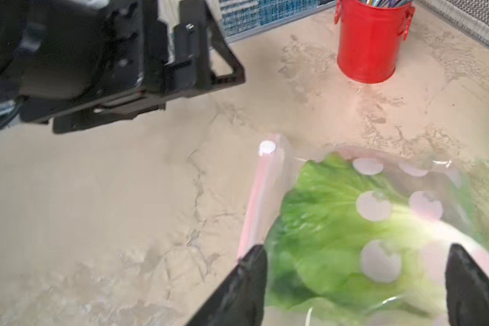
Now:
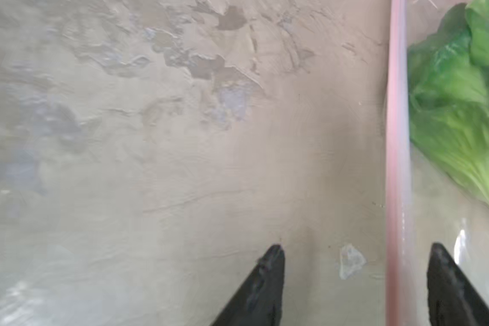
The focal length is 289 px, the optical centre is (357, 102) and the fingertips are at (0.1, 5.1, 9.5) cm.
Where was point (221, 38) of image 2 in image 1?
[142, 282]
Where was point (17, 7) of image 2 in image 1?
out of view
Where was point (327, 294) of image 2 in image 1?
out of view
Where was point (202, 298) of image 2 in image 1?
out of view
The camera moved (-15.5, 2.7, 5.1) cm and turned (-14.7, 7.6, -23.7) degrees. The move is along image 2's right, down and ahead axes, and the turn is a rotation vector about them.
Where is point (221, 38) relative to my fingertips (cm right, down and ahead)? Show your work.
Same point in image 1: (142, 282)
Lens distortion: small
With the camera's turn undone = (142, 282) rotated by (14.7, -7.6, 23.7) degrees = (54, 101)
Shift in x = 54 − 221 = -167 px
Pixels from centre = 54 − 357 = -303 px
Depth = (focal length × move right − pixels from centre × move ahead) ÷ shift = (289 × (-15.5) − (-303) × 5.1) ÷ (-167) = (-4479.5 − (-1545.3)) ÷ (-167) = -2934.2 ÷ (-167) = 17.6 cm
Right of the camera ≈ -8.2 cm
Down from the camera ≈ -3.6 cm
From the fingertips = (right, down, depth) − fingertips = (-8.2, -3.6, 17.6) − (0.1, 5.1, 9.5) = (-8.3, -8.7, 8.1) cm
Would the fingertips close on that exact spot? no
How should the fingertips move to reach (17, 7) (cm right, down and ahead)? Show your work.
Same point in image 1: out of view, so can't triangulate
Depth by eye ≈ 13.6 cm
Right of the camera ≈ -16.1 cm
Down from the camera ≈ -4.2 cm
From the fingertips = (right, down, depth) − fingertips = (-16.1, -4.2, 13.6) − (0.1, 5.1, 9.5) = (-16.2, -9.3, 4.1) cm
Would the fingertips close on that exact spot? no
